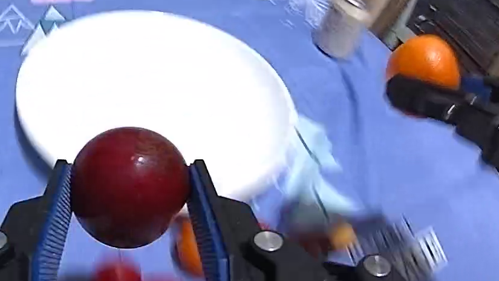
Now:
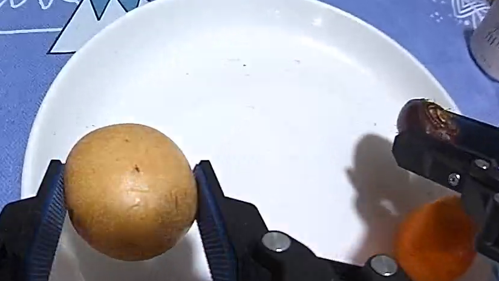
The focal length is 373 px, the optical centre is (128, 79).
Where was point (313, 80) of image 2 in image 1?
[172, 60]
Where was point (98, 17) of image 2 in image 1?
[46, 35]
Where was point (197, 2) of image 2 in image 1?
[101, 21]
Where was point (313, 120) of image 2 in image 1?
[170, 78]
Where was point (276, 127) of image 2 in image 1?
[147, 82]
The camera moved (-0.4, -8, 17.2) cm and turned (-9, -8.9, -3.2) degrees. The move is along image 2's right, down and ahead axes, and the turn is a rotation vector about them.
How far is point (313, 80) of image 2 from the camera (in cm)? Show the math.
Same point in image 1: (172, 60)
Lens distortion: too large to triangulate
Depth ~ 21.8 cm
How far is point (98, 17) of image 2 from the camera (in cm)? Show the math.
Same point in image 1: (46, 35)
Lens distortion: small
Without the rotation = (46, 35) rotated by (9, 8.9, 3.2) degrees = (108, -27)
Disparity in y = -27 - 17 = -44 px
Pixels from centre = -27 - 79 = -106 px
Depth = (focal length * move down - pixels from centre * move ahead) / disparity = (373 * (-8) - (-106) * 17.2) / (-44) = (-2984 - (-1823.2)) / (-44) = -1160.8 / (-44) = 26.4 cm
